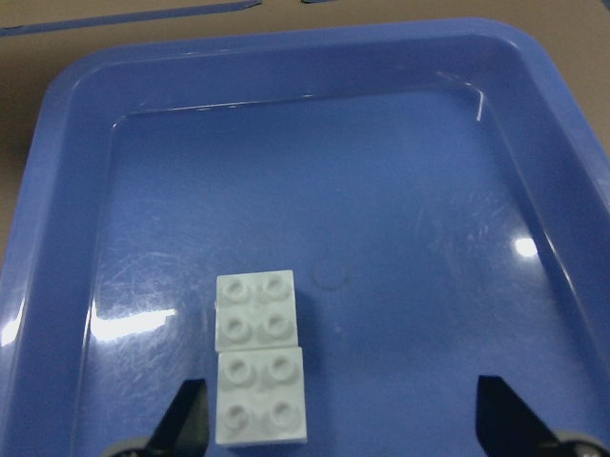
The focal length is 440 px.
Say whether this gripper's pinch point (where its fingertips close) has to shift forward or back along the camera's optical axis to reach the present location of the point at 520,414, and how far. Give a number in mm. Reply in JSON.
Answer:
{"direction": "back", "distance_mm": 42}

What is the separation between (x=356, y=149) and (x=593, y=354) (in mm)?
146

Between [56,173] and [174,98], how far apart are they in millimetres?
80

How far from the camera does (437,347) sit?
0.189m

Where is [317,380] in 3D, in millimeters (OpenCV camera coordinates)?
(4, 63, 183)

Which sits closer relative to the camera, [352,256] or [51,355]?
[51,355]

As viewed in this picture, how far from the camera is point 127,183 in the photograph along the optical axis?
0.765 feet

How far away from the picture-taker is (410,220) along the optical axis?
22.0 cm

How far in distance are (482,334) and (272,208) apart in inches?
4.48

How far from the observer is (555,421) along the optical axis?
0.569 feet

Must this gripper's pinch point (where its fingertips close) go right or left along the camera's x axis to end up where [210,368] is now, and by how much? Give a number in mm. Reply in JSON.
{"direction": "left", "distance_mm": 52}

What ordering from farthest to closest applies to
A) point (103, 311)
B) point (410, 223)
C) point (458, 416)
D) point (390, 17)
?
point (390, 17) → point (410, 223) → point (103, 311) → point (458, 416)

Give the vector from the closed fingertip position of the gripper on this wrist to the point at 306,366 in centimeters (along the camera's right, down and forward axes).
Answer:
(-1.2, 0.0, 2.6)

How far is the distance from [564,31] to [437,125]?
0.130 meters

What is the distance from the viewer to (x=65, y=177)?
209mm

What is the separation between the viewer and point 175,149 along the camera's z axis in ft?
0.800

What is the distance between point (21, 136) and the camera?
0.828 feet

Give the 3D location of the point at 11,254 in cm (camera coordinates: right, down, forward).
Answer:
(-12.0, 1.1, 18.0)

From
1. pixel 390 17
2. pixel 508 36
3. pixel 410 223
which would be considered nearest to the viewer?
pixel 410 223

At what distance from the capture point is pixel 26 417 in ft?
0.516

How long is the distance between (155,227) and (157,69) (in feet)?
0.290

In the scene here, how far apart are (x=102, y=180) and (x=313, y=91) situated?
0.127m

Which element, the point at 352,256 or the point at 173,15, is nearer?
the point at 352,256

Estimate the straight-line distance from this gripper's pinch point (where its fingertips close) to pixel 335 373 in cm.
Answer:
2.4

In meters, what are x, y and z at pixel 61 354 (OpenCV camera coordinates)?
(-0.100, 0.051, 0.180)

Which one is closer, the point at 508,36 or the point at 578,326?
the point at 578,326

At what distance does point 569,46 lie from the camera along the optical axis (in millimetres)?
287
